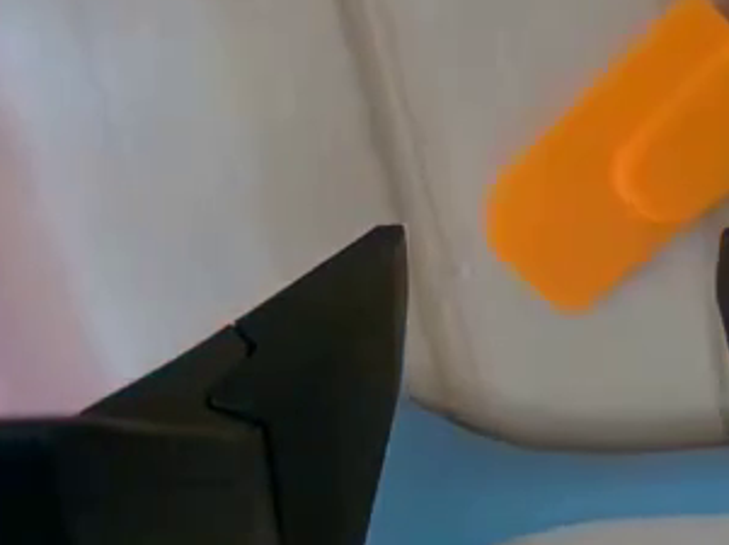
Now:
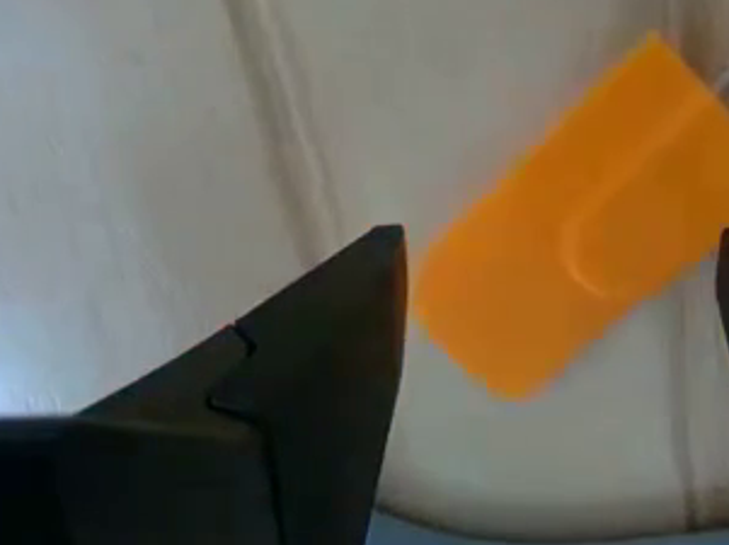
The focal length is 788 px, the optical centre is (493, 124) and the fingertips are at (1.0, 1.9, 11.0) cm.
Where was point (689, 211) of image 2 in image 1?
[727, 143]
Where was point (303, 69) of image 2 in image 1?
[395, 29]
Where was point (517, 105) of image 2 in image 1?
[576, 54]
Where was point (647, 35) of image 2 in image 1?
out of view
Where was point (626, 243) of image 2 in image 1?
[671, 172]
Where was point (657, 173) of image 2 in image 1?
[698, 110]
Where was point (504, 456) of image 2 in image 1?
[560, 368]
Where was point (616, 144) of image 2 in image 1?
[662, 84]
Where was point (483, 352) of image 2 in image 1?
[545, 269]
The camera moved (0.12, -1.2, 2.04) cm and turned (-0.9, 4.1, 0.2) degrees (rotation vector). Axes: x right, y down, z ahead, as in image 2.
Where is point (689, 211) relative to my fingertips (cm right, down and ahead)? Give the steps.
In image 1: (727, 143)
Lens distortion: small
Without the rotation = (727, 143) rotated by (0.9, -4.1, -0.2) degrees = (667, 130)
Shift in y = 130 - 211 = -81 px
Pixels from centre = 130 - 124 = 6 px
Depth = (focal length × move down - pixels from centre × move ahead) / shift = (788 × (-1.2) - 6 × 2.04) / (-81) = (-945.6 - 12.24) / (-81) = -957.84 / (-81) = 11.8 cm
Right of the camera = (x - centre x) × depth / focal length = (689 - 493) × 11.8 / 788 = 2.9 cm
Down from the camera = (y - centre y) × depth / focal length = (211 - 124) × 11.8 / 788 = 1.3 cm
Offset = (right, down, depth) - fingertips = (2.9, 1.3, 11.8) - (1.0, 1.9, 11.0) = (1.9, -0.6, 0.8) cm
Is that point where the fingertips would close? maybe
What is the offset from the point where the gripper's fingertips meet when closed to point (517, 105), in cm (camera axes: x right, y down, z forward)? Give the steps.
In image 1: (576, 54)
Lens distortion: small
Without the rotation = (576, 54) rotated by (0.9, -4.1, -0.2) degrees = (519, 42)
Shift in y = 42 - 105 = -63 px
Pixels from centre = 42 - 124 = -82 px
Depth = (focal length × move down - pixels from centre × move ahead) / shift = (788 × (-1.2) - (-82) × 2.04) / (-63) = (-945.6 - (-167.28)) / (-63) = -778.32 / (-63) = 12.4 cm
Right of the camera = (x - centre x) × depth / focal length = (517 - 493) × 12.4 / 788 = 0.4 cm
Down from the camera = (y - centre y) × depth / focal length = (105 - 124) × 12.4 / 788 = -0.3 cm
Offset = (right, down, depth) - fingertips = (0.4, -0.3, 12.4) - (1.0, 1.9, 11.0) = (-0.6, -2.2, 1.4) cm
Is that point where the fingertips would close? no
